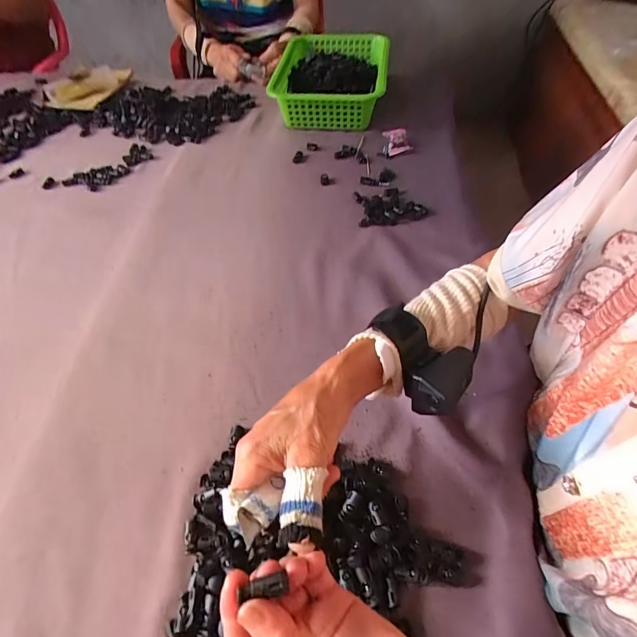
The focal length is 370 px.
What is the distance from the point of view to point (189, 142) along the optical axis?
724 millimetres

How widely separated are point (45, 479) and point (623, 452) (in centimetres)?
48.4

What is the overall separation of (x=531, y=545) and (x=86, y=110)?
1.068 m

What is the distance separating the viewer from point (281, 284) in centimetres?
51.8

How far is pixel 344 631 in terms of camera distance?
21.3 cm

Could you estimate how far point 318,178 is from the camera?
0.649 metres

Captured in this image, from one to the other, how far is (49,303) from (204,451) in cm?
33.2

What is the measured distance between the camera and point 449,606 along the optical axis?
0.990ft

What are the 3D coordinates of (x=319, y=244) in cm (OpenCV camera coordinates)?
(0.1, -11.7, 58.5)

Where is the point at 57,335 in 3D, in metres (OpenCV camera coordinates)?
(-0.340, 0.022, 0.479)

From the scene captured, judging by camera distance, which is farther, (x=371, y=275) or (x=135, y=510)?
(x=371, y=275)

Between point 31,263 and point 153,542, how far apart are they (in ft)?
1.523

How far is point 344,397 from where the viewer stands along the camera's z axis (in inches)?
10.29

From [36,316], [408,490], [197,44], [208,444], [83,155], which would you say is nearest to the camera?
[408,490]

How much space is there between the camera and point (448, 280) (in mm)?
350

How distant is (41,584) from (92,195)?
582 millimetres

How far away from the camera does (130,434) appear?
39.3 cm

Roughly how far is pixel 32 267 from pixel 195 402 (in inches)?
14.53

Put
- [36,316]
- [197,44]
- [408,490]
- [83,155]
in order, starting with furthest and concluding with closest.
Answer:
[197,44] > [83,155] > [36,316] > [408,490]

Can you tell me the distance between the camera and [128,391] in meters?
0.428

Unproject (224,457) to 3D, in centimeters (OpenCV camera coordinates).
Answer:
(-9.4, 14.0, 37.0)

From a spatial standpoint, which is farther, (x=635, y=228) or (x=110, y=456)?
(x=110, y=456)

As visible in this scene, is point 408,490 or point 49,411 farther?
point 49,411
